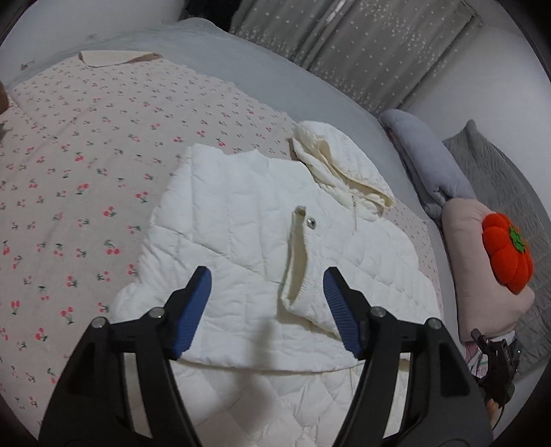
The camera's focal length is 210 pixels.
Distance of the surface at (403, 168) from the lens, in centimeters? 82.4
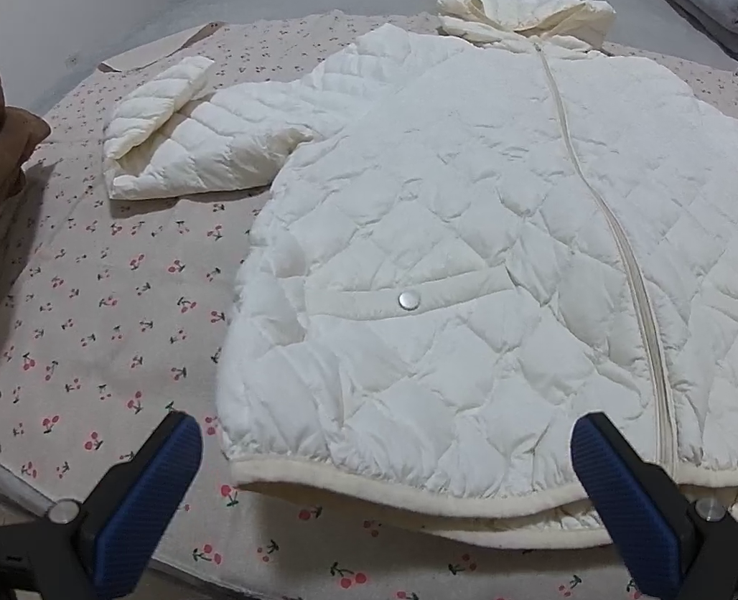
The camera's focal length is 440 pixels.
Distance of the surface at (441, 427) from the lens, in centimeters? 19.2
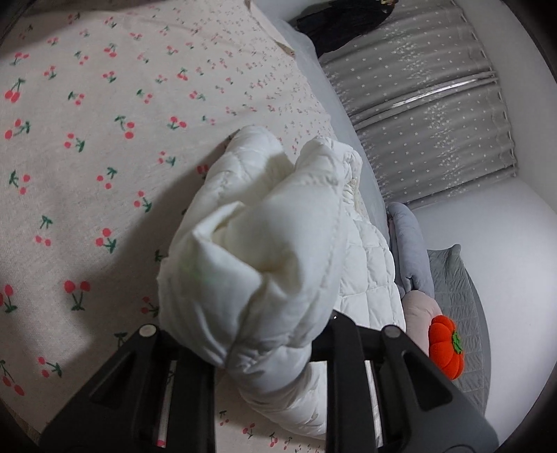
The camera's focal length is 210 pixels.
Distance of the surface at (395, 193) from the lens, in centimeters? 226.2
